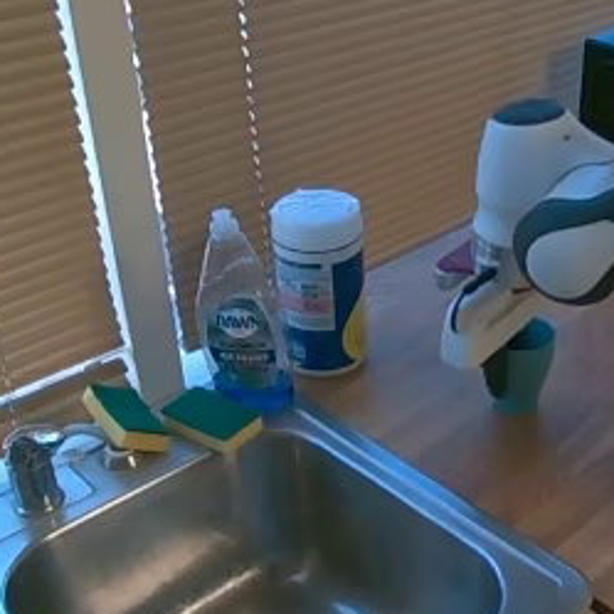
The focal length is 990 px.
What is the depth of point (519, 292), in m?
1.01
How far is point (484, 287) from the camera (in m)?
0.99
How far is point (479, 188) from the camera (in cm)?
95.7
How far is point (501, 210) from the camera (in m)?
0.94
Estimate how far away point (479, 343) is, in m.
0.99
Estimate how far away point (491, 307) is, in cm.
98.2
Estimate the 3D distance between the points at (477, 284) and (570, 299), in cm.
13.7
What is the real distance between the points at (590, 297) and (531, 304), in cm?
20.8
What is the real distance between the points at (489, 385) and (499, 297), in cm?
15.7
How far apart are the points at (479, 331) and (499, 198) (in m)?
0.14
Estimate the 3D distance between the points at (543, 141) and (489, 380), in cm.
31.1
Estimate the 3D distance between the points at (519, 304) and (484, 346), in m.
0.06
